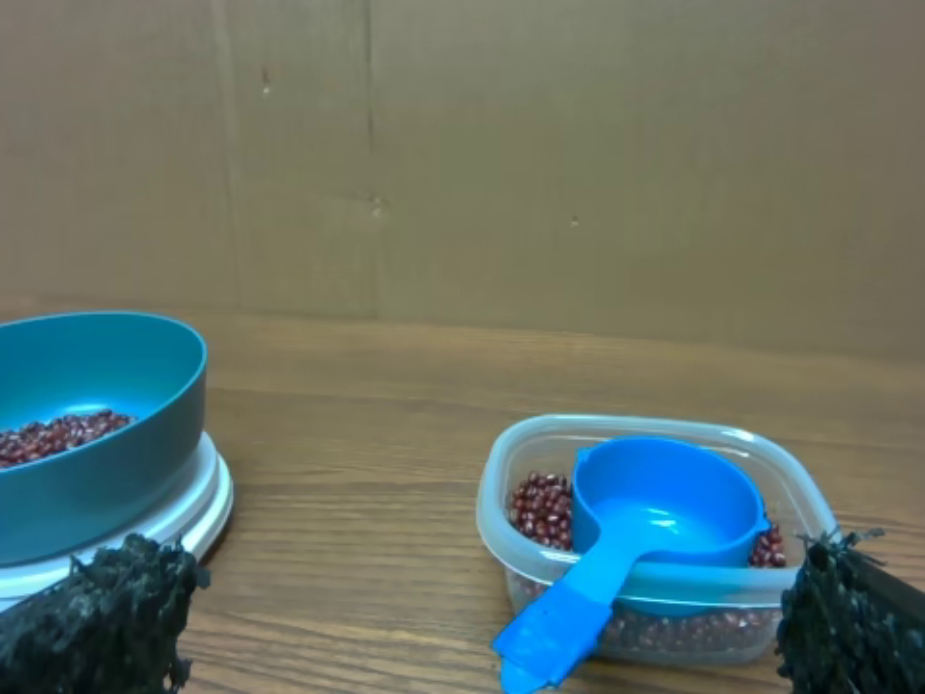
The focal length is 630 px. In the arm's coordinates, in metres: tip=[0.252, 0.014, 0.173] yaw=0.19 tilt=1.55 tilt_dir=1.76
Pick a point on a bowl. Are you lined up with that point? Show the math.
Bowl: pixel (41, 434)
Going straight down, the gripper lands: below the picture
Error right in the picture: about -0.247 m
Error up in the picture: about 0.213 m
Picture right, in the arm's axes = (cos(yaw), sin(yaw)) = (cos(0.19), sin(0.19)) = (0.982, 0.189)
Picture up, in the arm's axes = (-sin(yaw), cos(yaw)) = (-0.189, 0.982)
Move = error right * picture right + error up * picture up = -0.247 * (0.982, 0.189) + 0.213 * (-0.189, 0.982) = (-0.283, 0.162) m
Target = tip + move = (0.252, 0.014) + (-0.283, 0.162) = (-0.031, 0.176) m
Length of the move = sqrt((-0.283)^2 + 0.162^2) = 0.326 m
Lined up (within 0.02 m)? 0.326 >= 0.02, so no
